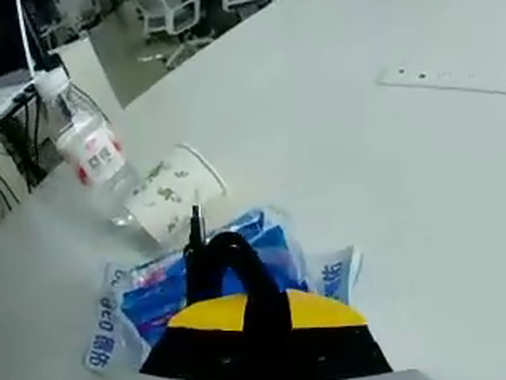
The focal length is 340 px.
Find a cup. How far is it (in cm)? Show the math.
Location: (183, 180)
Edge pixels: (142, 225), (207, 162)
Size in the image = sqrt((207 - 142)^2 + (225 - 162)^2) = 91 px
Actual size: about 8.0 cm
Depth = focal length * actual size / size in the image = 340 * 8.0 / 91 = 29.9 cm
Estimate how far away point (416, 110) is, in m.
0.359
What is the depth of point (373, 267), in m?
0.224
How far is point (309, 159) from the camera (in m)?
0.343
